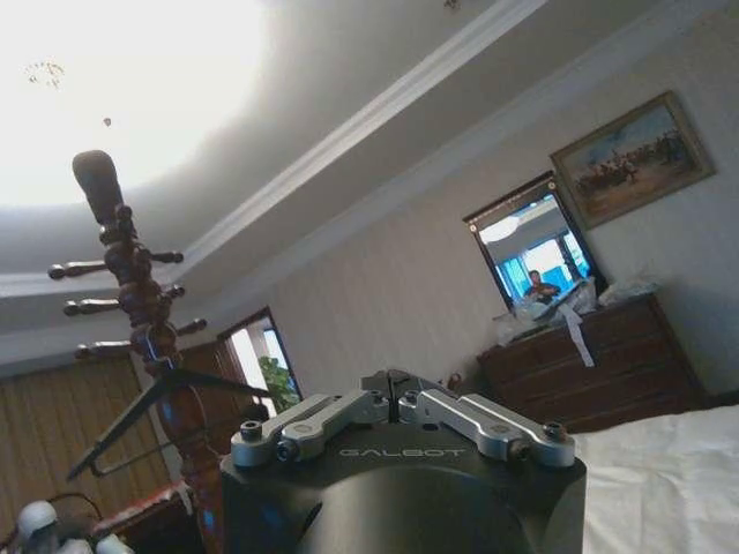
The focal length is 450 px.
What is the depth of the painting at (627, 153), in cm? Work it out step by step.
Actual size: about 60.1 cm
Edges: (612, 123), (651, 201)
Apparent size = sqrt((651 - 612)^2 + (201 - 123)^2) = 87 px
Depth = focal length * actual size / apparent size = 450 * 60.1 / 87 = 310.9 cm
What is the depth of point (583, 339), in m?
2.829
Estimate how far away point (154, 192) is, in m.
2.846
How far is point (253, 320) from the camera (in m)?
5.090
